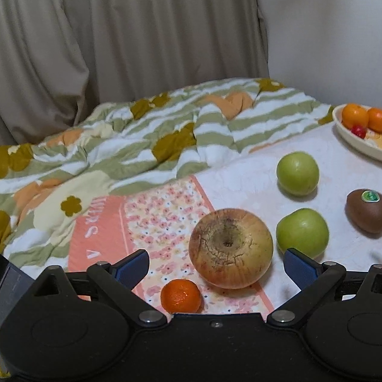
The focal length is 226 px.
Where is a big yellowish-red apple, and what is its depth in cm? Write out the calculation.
Pixel: (231, 248)
Endpoints: (189, 239), (272, 258)
Size in pixels = √((272 - 189)² + (258 - 239)²) = 85 px
True size ≈ 7.1 cm
Distance from the camera = focal length × true size / size in pixels = 226 × 7.1 / 85 = 18.9 cm
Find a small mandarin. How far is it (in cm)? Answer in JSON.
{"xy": [181, 295], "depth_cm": 17.6}
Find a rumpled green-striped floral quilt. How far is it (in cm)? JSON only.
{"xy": [126, 141], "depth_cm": 74.9}
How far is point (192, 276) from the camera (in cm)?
21.7
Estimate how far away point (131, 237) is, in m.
0.256
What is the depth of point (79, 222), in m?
0.281
